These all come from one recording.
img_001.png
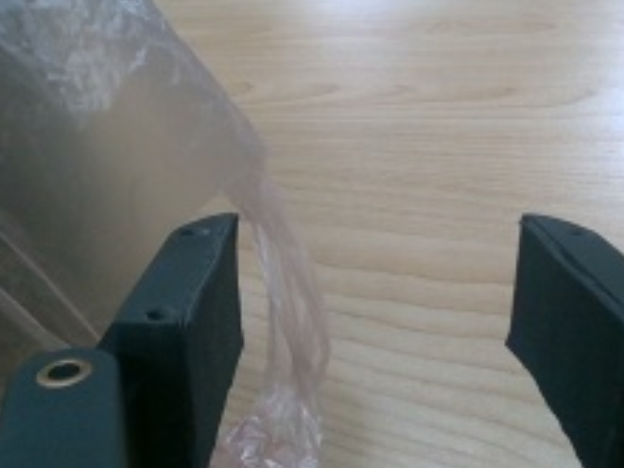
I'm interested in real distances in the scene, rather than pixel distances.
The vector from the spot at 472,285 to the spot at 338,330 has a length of 47 mm.
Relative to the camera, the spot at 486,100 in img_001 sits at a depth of 272 mm.
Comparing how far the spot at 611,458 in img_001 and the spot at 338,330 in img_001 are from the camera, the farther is the spot at 338,330 in img_001.
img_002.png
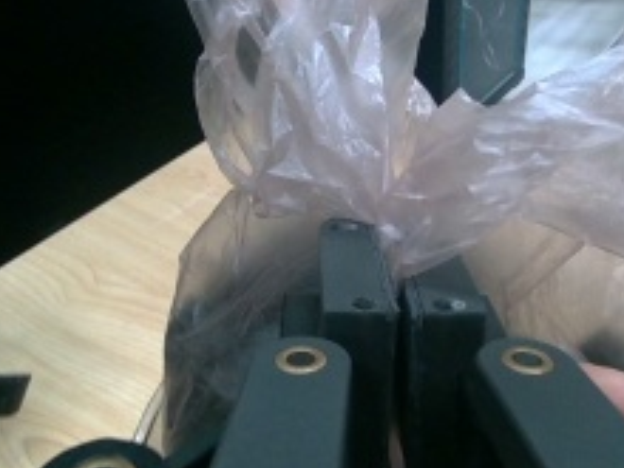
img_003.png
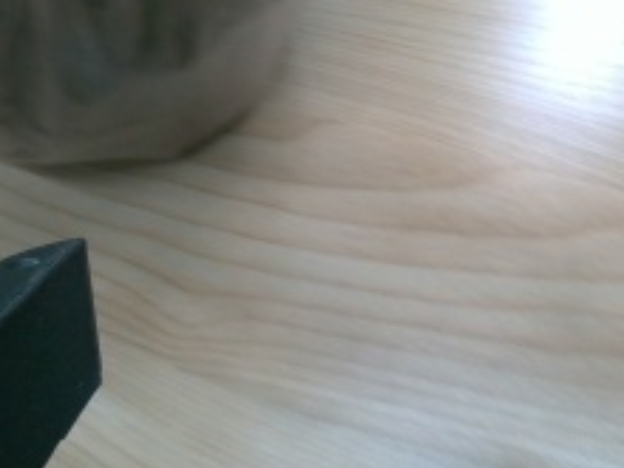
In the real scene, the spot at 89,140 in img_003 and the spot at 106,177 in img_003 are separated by 26 mm, point to point.
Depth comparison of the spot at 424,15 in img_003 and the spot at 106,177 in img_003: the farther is the spot at 424,15 in img_003.
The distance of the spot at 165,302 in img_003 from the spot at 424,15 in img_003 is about 136 mm.
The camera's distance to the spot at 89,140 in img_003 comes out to 153 mm.
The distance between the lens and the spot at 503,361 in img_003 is 141 mm.
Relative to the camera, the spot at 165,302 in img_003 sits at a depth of 154 mm.
